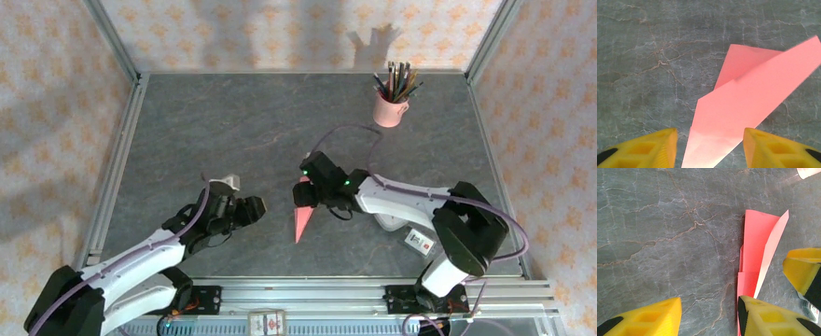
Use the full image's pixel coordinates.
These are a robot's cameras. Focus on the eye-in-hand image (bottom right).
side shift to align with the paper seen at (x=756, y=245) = 78mm right
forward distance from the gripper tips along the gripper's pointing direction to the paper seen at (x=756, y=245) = 142mm
